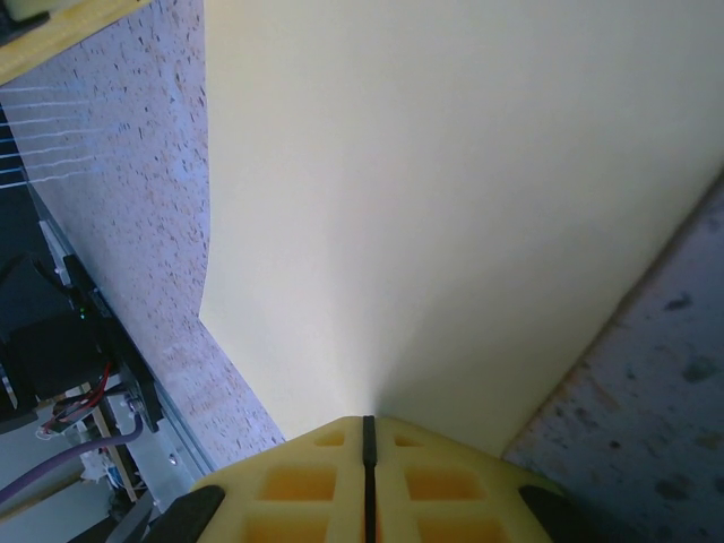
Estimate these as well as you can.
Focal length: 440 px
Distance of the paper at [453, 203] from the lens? about 60 millimeters
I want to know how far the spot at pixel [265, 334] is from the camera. about 126 millimeters
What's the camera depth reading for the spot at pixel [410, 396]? about 83 millimeters
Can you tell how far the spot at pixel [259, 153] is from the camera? about 94 millimeters
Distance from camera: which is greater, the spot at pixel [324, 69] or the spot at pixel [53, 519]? the spot at pixel [53, 519]
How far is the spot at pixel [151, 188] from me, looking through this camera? about 164 millimeters
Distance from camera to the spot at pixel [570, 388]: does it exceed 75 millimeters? no
